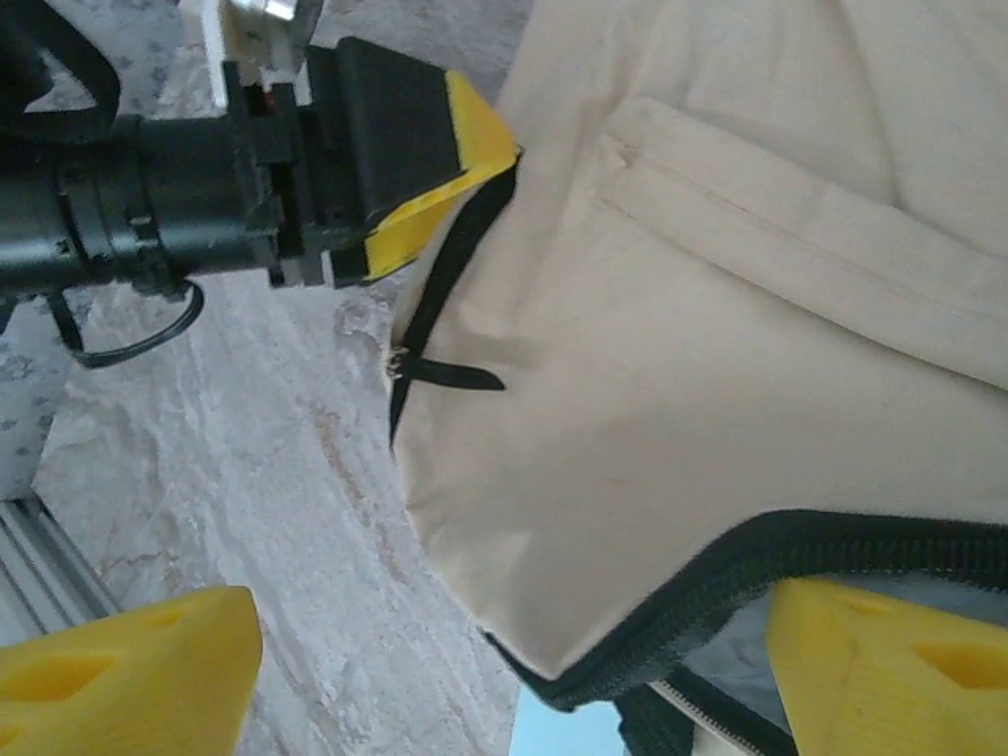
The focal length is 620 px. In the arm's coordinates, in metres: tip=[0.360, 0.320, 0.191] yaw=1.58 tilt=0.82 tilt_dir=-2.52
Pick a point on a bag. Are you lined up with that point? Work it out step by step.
Bag: at (701, 366)
Where the gripper would land if lowered straight down: (727, 548)
Gap right in the picture ≈ -0.003 m
Gap up in the picture ≈ 0.063 m
Picture right, in the arm's axes = (cos(yaw), sin(yaw)) = (cos(1.58), sin(1.58)) = (-0.009, 1.000)
Picture up, in the arm's axes = (-sin(yaw), cos(yaw)) = (-1.000, -0.009)
Move = gap right × picture right + gap up × picture up = -0.003 × (-0.009, 1.000) + 0.063 × (-1.000, -0.009) = (-0.063, -0.004) m
Goal = tip + move = (0.360, 0.320) + (-0.063, -0.004) = (0.297, 0.316) m
Distance to move = √((-0.063)² + (-0.004)²) = 0.063 m
Lined up (within 0.02 m)? 0.063 ≥ 0.02, so no
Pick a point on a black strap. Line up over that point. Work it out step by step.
Black strap: at (85, 63)
Where the gripper would land if lowered straight down: (727, 548)
Gap right in the picture ≈ -0.143 m
Gap up in the picture ≈ 0.150 m
Picture right, in the arm's axes = (cos(yaw), sin(yaw)) = (cos(1.58), sin(1.58)) = (-0.009, 1.000)
Picture up, in the arm's axes = (-sin(yaw), cos(yaw)) = (-1.000, -0.009)
Move = gap right × picture right + gap up × picture up = -0.143 × (-0.009, 1.000) + 0.150 × (-1.000, -0.009) = (-0.149, -0.144) m
Goal = tip + move = (0.360, 0.320) + (-0.149, -0.144) = (0.211, 0.176) m
Distance to move = √((-0.149)² + (-0.144)²) = 0.207 m
Lined up before moving (within 0.02 m)? 0.207 ≥ 0.02, so no
